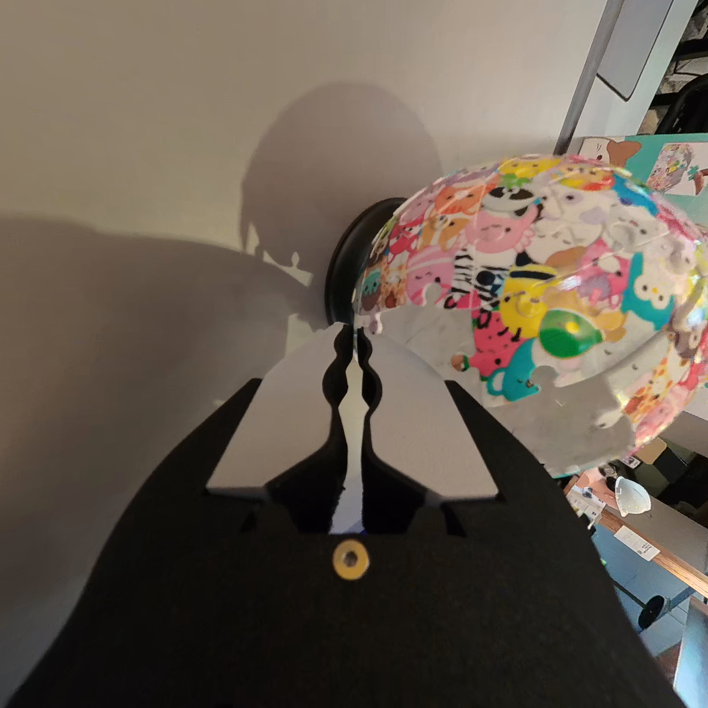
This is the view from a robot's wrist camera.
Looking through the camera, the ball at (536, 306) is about 7.6 cm away.
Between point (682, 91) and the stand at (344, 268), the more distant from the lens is point (682, 91).
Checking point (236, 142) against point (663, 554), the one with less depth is point (236, 142).
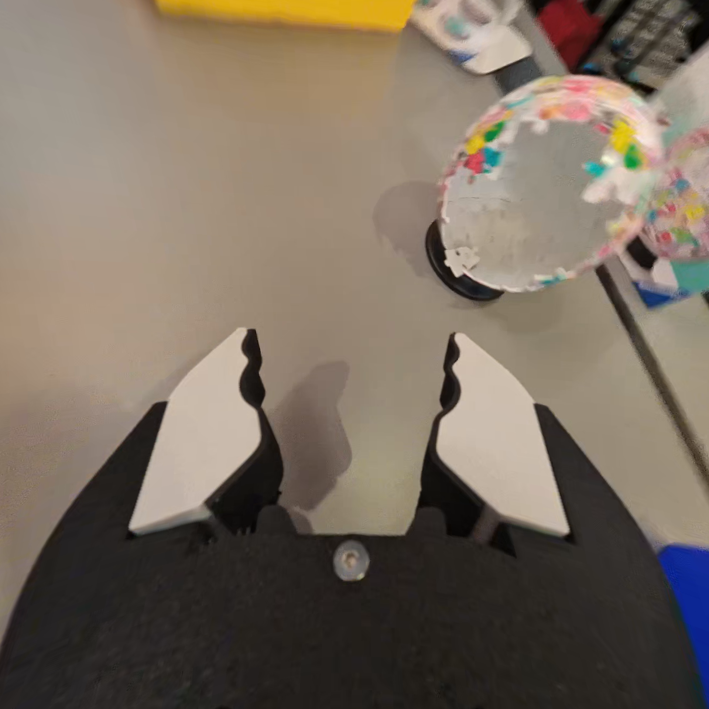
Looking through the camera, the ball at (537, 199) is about 17.2 cm away.
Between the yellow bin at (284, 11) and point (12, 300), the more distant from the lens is the yellow bin at (284, 11).
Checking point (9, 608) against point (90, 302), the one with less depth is point (9, 608).
